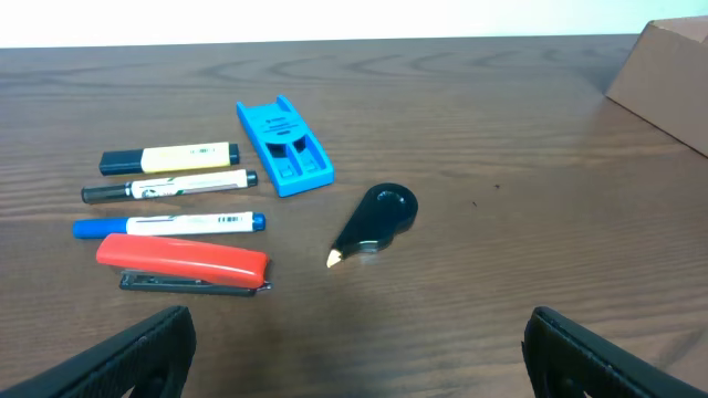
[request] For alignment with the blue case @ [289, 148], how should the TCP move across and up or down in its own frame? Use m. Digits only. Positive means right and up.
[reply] (-0.063, -0.032)
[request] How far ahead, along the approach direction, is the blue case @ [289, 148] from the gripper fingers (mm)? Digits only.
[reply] 248
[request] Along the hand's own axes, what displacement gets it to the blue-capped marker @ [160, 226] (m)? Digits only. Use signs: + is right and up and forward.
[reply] (-0.148, -0.064, 0.162)
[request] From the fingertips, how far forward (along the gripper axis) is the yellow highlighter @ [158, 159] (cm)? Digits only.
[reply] 23.2
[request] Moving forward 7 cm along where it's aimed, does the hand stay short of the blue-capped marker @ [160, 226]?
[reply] Yes
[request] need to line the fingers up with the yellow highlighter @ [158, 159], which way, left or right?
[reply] left
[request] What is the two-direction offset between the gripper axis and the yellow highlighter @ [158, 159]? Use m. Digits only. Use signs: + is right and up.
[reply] (-0.178, -0.036)
